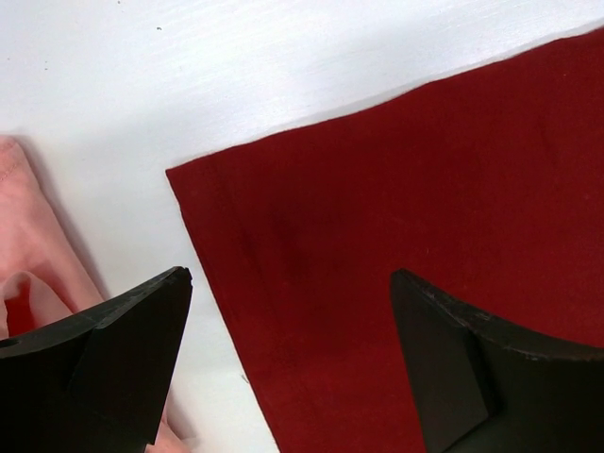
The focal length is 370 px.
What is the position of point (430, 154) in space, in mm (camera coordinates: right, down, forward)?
(61, -37, 177)

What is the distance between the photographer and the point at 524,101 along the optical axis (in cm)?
16.7

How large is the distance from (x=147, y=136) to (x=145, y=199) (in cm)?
3.3

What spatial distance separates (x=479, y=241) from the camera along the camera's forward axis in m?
0.185

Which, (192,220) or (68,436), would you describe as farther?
(192,220)

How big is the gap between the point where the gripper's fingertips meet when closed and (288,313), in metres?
0.064

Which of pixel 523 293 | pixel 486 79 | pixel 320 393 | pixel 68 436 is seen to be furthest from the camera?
pixel 320 393

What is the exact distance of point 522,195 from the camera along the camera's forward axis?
0.583ft

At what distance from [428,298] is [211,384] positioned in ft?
0.552

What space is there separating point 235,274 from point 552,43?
0.186 m

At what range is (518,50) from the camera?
0.164 meters

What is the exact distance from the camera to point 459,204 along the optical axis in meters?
0.182

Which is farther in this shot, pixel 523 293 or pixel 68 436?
pixel 523 293

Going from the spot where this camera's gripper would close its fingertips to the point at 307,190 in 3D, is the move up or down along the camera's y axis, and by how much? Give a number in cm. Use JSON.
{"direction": "up", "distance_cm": 3.7}

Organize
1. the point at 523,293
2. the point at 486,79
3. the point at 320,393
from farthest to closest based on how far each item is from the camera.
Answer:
1. the point at 320,393
2. the point at 523,293
3. the point at 486,79

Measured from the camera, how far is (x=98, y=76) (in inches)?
7.27

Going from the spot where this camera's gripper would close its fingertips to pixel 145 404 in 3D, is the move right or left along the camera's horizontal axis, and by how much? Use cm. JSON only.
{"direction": "left", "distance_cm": 4.0}

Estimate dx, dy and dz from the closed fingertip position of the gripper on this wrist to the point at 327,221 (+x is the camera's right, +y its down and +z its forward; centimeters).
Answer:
(1.7, -2.2, 4.1)

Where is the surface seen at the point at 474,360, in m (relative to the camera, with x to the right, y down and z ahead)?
(0.035, 0.027, 0.076)

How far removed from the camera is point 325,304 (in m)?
0.202

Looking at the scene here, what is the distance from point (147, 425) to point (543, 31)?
0.709ft

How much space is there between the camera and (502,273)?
0.188 meters

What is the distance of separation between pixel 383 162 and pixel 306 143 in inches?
1.54

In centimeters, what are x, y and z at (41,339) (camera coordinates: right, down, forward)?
(-5.5, 2.3, 7.7)

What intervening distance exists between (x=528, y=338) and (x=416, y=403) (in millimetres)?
55

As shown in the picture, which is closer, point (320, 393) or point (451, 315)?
point (451, 315)

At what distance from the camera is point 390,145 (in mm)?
178
